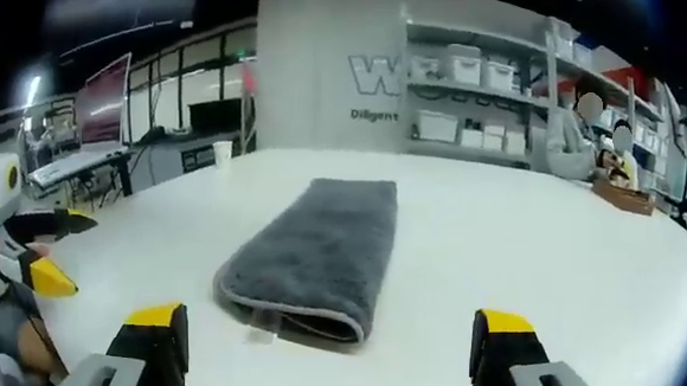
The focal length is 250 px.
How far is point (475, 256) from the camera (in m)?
0.30
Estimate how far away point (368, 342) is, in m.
0.18
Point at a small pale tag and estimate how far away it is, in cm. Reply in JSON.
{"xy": [259, 335], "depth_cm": 19.0}
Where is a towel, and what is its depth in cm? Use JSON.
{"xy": [315, 245], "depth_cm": 29.0}
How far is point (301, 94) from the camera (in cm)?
264.6
